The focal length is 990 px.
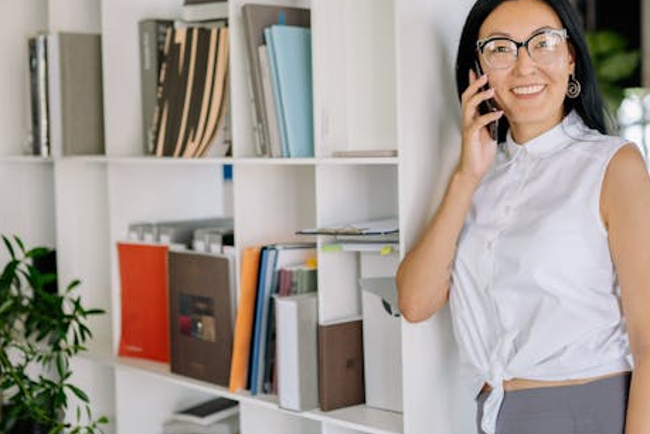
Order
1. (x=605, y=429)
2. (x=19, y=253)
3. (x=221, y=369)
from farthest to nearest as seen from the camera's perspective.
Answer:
(x=19, y=253)
(x=221, y=369)
(x=605, y=429)

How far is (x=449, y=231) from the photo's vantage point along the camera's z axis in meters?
1.99

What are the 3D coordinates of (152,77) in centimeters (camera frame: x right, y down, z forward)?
(-51, -41, 298)

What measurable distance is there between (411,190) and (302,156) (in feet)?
1.34

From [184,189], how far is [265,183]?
28.8 inches

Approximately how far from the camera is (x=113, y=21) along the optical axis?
3077 millimetres

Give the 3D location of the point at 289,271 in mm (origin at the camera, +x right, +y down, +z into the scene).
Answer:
(-89, 138, 2528)

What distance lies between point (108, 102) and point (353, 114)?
1039 mm

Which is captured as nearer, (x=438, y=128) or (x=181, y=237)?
(x=438, y=128)

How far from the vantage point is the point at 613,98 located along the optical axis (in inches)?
409

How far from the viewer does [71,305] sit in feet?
11.2

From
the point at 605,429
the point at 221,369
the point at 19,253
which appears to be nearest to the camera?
the point at 605,429

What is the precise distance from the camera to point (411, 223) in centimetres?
211

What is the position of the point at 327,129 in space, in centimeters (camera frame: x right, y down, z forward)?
(1, -20, 231)

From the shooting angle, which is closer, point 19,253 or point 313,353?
point 313,353

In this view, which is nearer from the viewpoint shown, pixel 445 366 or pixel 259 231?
pixel 445 366

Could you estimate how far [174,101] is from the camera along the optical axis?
2815mm

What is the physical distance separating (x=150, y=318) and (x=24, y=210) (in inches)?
30.0

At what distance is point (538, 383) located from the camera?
1911 millimetres

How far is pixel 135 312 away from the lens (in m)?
3.14

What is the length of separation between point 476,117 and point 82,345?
5.92 ft

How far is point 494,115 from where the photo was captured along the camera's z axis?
196 centimetres

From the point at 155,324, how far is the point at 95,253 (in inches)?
18.5
